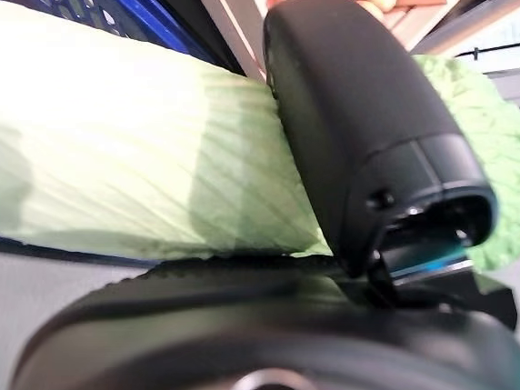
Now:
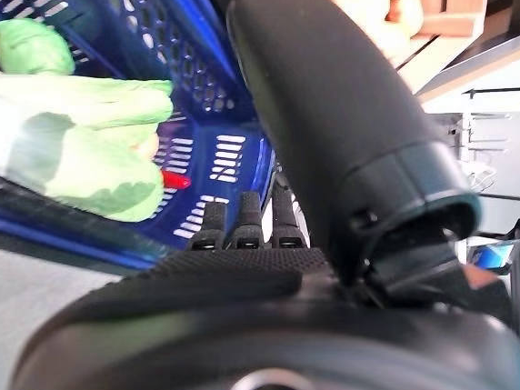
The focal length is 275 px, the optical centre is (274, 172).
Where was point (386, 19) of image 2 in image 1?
out of view
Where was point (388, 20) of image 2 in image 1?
out of view
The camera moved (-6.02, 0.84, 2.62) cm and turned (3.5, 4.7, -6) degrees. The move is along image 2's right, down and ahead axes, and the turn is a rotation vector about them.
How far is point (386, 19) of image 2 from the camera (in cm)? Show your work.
In image 1: out of view, so can't triangulate
Depth by eye: about 46.9 cm
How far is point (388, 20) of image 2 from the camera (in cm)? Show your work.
In image 1: out of view, so can't triangulate
Depth by eye: about 47.0 cm
